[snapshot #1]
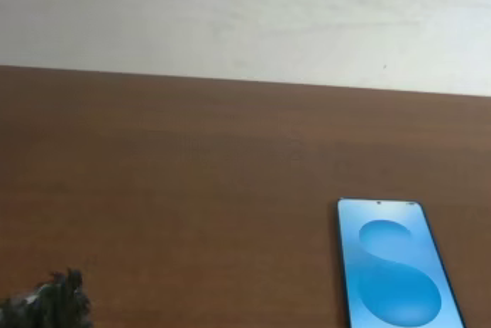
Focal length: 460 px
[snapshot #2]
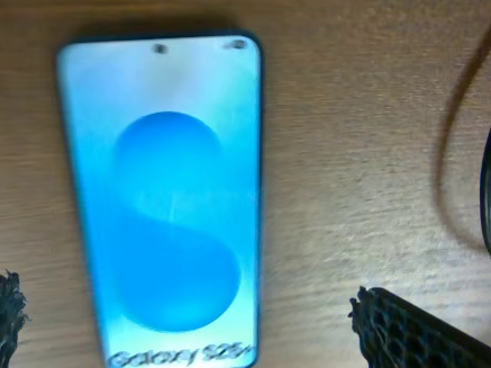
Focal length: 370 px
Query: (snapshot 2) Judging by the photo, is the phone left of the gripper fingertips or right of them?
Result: left
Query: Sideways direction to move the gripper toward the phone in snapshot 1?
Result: right
